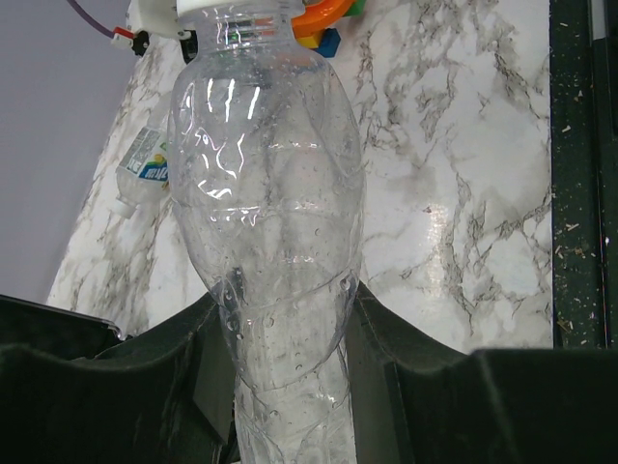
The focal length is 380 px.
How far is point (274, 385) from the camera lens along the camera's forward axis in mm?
100

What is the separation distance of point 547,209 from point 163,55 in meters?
0.702

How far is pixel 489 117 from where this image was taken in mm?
387

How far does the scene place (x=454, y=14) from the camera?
45.0cm

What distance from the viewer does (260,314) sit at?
0.091m

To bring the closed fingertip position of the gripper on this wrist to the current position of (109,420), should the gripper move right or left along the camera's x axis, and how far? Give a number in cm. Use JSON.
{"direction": "left", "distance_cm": 2.3}

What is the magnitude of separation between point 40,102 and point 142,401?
0.731m

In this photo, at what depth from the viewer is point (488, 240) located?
347 millimetres

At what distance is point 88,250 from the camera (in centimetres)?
61.2

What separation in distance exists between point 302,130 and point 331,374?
0.067m

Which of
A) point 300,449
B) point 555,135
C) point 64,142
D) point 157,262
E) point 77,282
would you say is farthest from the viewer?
point 64,142

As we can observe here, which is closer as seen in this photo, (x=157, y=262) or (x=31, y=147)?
(x=157, y=262)

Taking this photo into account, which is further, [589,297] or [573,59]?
[573,59]

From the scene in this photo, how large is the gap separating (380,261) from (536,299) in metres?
0.141

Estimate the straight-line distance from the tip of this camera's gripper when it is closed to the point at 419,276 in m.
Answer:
0.242

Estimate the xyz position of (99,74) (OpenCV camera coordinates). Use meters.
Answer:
(-0.395, -0.301, 0.698)

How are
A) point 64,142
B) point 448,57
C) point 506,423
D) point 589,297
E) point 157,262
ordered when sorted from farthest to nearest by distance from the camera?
point 64,142 > point 157,262 > point 448,57 > point 589,297 > point 506,423

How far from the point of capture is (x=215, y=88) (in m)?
0.085

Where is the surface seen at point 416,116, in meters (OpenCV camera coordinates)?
(0.119, -0.135, 0.426)

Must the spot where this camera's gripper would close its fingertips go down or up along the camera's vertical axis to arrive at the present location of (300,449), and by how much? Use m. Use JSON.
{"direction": "down", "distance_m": 0.044}

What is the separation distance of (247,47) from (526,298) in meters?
0.318

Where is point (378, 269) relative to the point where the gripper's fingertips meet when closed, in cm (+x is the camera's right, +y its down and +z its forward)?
(7.4, 1.4, 23.5)

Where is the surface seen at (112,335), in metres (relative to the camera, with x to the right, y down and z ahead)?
(-0.241, 0.120, 0.455)

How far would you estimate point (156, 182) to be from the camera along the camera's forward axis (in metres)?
0.539

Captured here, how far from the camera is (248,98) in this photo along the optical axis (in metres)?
0.084

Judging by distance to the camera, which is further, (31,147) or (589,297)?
(31,147)
